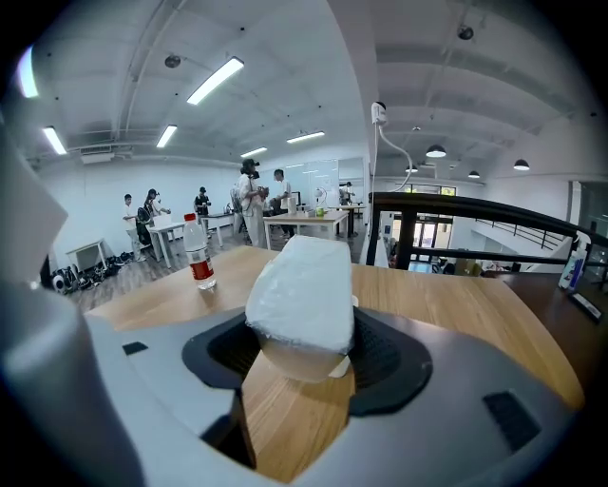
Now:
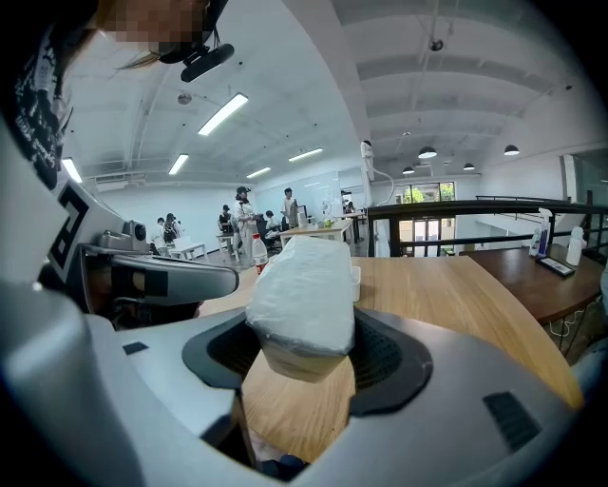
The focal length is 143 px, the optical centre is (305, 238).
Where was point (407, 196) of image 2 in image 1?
hidden
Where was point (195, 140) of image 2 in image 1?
[186, 111]
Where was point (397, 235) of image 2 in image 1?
[411, 237]
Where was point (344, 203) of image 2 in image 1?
[341, 193]
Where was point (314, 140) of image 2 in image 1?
[317, 122]
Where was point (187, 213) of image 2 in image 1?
[171, 189]
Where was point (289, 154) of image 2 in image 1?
[287, 135]
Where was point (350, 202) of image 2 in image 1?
[347, 193]
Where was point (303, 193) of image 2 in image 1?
[299, 179]
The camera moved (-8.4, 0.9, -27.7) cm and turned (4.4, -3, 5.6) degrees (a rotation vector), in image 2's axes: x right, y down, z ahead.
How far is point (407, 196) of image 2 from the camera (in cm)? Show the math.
Same point in image 1: hidden, so can't triangulate
Depth ≈ 485.2 cm
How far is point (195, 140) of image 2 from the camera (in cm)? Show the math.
Same point in image 1: (186, 111)
Lens distortion: too large to triangulate
Depth ≈ 291.6 cm
